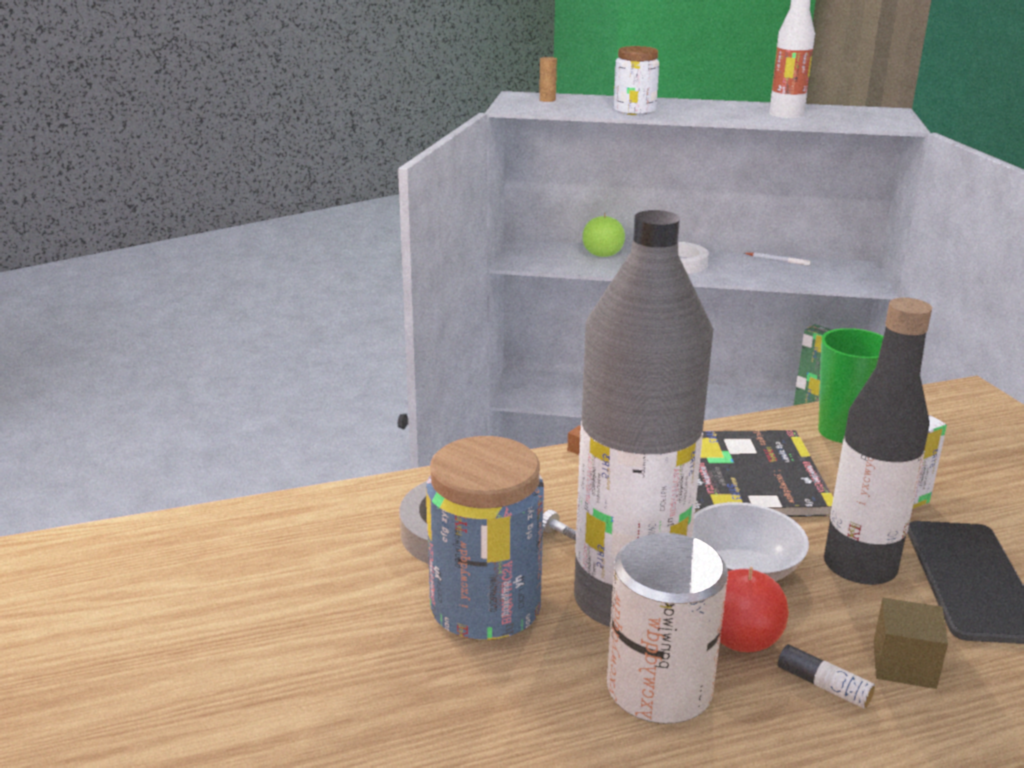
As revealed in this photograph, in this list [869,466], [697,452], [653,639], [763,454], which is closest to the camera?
[653,639]

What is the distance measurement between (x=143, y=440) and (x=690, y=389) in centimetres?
215.4

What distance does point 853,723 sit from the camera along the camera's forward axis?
72.6cm

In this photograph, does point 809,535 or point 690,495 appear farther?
point 809,535

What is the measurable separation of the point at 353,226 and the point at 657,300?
3464 mm

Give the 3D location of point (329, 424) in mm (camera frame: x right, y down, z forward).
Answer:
(-460, 102, 2694)

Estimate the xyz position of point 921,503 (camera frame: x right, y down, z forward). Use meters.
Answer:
(0.368, 0.107, 0.961)

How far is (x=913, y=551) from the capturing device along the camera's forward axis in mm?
901

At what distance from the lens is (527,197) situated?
2.128 meters

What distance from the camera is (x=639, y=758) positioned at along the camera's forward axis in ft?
2.285

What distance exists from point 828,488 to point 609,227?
3.700 ft

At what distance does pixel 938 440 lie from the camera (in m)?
0.933

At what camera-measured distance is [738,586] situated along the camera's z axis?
0.769 meters

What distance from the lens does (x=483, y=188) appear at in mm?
1924

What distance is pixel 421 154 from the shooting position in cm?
163.7

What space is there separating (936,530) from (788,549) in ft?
0.464

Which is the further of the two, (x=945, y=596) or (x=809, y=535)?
(x=809, y=535)
